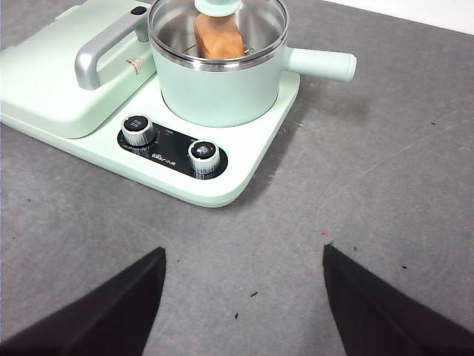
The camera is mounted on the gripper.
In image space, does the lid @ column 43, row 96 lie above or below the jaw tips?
above

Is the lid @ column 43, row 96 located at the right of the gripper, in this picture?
no

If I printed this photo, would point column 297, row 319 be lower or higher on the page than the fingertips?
lower

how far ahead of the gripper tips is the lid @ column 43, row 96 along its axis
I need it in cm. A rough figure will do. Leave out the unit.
28

